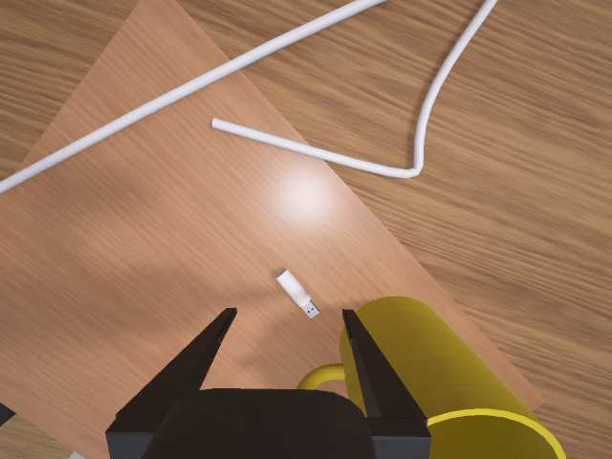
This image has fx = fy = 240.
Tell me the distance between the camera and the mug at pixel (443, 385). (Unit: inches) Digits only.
4.0
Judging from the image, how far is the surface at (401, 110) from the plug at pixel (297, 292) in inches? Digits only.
5.5
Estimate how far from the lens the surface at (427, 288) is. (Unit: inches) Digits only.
7.0
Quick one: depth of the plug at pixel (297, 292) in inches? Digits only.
6.6
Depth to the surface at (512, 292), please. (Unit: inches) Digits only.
7.0
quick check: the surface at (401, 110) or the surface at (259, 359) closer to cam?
surface at (401, 110)
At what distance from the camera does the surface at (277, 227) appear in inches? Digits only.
6.6
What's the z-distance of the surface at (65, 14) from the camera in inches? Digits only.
5.6
